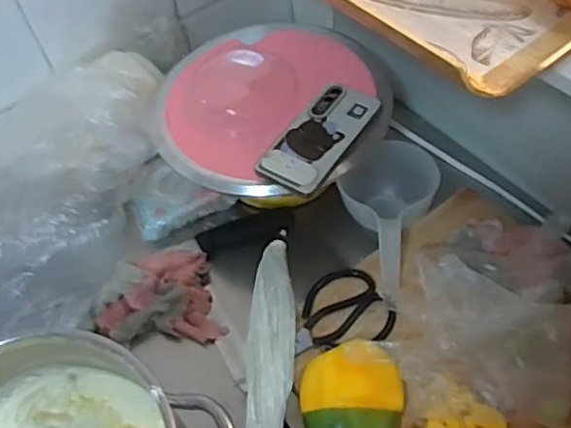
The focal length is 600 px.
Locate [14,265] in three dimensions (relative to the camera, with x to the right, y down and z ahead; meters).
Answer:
(-0.268, 0.051, 0.606)

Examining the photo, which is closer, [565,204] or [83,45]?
[565,204]

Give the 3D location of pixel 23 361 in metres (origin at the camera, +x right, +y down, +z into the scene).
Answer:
(-0.214, 0.121, 0.499)

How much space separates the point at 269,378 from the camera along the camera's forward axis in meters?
0.606

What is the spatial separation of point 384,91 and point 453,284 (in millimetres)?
268

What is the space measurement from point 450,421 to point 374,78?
0.404 metres

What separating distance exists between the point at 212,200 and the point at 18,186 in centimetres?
22.1

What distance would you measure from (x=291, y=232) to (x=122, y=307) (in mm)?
227

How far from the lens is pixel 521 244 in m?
0.667

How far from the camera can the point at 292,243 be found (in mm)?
782

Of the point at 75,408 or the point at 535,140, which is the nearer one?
the point at 75,408

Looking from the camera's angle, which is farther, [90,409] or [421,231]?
[421,231]

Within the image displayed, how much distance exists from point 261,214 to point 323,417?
0.933 feet

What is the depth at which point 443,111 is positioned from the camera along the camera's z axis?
81.2 centimetres

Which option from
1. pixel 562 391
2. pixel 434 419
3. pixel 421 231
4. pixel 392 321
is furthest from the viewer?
pixel 421 231

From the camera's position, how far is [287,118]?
739mm

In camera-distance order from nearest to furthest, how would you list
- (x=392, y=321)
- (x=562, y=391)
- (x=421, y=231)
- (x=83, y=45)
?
(x=562, y=391) → (x=392, y=321) → (x=421, y=231) → (x=83, y=45)

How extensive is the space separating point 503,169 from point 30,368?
0.581 metres

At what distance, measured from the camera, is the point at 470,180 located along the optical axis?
31.30 inches

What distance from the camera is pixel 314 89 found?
0.744 meters

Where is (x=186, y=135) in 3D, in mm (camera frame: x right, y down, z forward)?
(-119, -95, 729)

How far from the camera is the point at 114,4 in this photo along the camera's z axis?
0.823 meters

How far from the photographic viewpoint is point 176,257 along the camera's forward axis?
72.9cm
